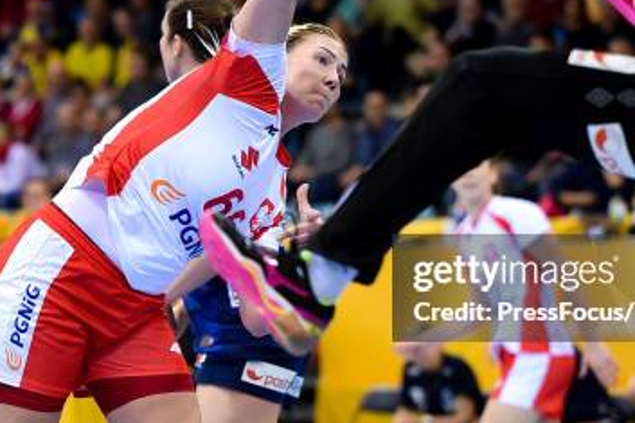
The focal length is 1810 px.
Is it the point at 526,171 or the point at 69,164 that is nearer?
the point at 526,171

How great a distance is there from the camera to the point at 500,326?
28.3 ft

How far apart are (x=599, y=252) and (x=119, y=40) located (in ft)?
30.7

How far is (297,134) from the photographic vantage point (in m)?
15.5

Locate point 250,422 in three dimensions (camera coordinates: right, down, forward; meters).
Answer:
(-0.23, 0.74, 6.37)

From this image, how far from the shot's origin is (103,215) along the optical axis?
573cm

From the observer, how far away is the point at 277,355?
253 inches

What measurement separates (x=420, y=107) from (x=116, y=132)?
1654 millimetres

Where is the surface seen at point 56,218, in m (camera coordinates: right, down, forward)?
(-0.84, 0.02, 5.79)

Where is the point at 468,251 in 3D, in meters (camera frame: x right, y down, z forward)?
(0.75, 0.20, 8.96)

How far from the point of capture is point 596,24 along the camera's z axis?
45.5 ft

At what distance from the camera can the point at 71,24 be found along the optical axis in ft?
63.2

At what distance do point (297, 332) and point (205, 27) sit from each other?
1924 mm

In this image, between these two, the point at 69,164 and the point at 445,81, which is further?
the point at 69,164

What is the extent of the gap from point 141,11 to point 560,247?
968cm

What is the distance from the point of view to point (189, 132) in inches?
220

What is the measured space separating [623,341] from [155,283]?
520 centimetres

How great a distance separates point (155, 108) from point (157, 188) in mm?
283

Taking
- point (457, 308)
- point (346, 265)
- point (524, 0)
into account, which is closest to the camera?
point (346, 265)

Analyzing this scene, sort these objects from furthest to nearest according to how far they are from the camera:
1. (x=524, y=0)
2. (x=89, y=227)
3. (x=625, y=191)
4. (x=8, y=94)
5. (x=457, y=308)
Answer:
(x=8, y=94), (x=524, y=0), (x=625, y=191), (x=457, y=308), (x=89, y=227)

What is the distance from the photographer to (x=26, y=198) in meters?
14.9

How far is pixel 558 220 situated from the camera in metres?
11.5

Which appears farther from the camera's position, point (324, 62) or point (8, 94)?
point (8, 94)
